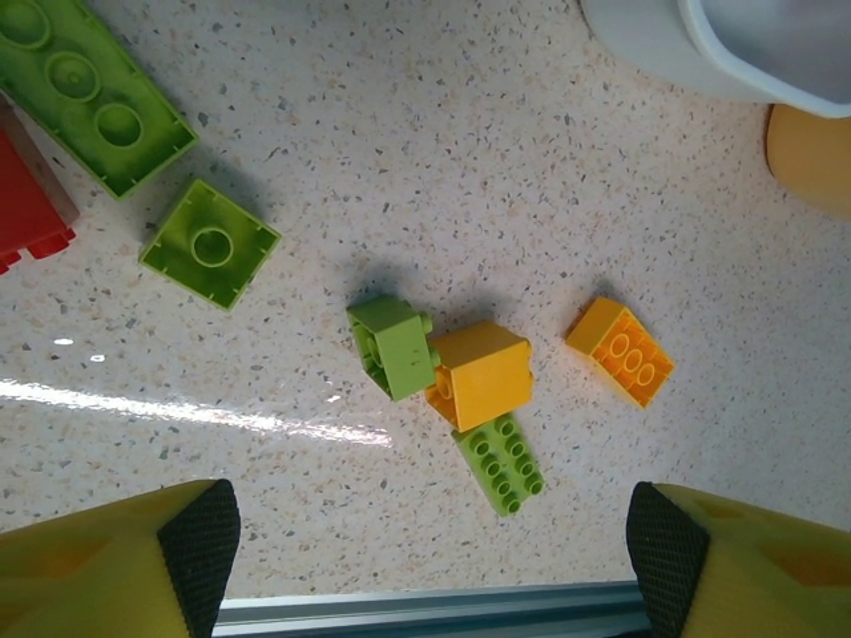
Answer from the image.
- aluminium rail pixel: (426, 612)
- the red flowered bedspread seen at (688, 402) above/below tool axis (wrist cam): Not in view.
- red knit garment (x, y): Not visible.
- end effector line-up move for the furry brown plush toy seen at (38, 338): Not in frame.
